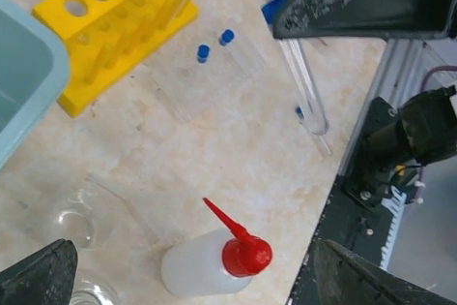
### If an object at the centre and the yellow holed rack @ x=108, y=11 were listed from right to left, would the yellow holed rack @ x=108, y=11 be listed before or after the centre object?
After.

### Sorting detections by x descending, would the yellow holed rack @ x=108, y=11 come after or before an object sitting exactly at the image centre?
After.

